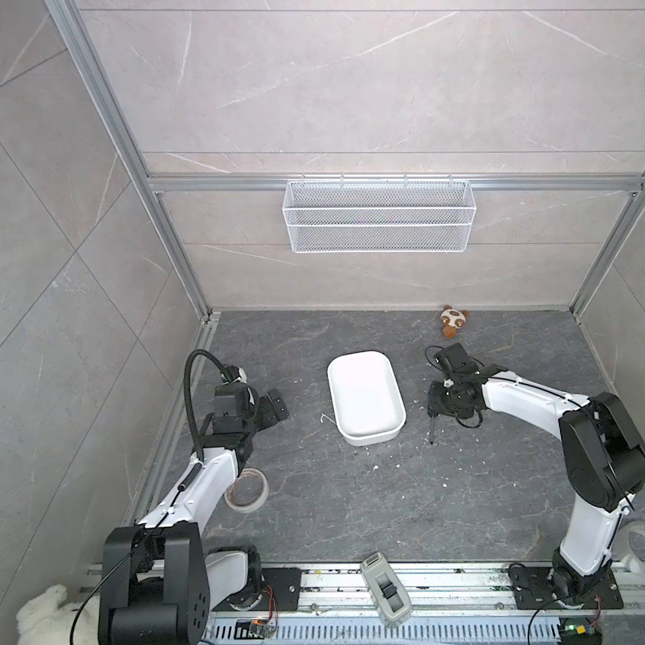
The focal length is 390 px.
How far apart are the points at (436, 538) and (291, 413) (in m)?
0.450
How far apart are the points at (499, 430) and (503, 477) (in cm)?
12.0
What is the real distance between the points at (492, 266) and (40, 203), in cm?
103.4
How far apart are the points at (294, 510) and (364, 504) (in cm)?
15.1
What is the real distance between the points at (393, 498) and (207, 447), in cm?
43.3
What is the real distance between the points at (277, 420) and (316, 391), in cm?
23.8
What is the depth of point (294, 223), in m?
0.894
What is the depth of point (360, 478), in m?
0.891
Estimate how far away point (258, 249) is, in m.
1.085
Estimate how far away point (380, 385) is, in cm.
104.3
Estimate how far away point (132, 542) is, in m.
0.419
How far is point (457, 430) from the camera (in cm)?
97.2
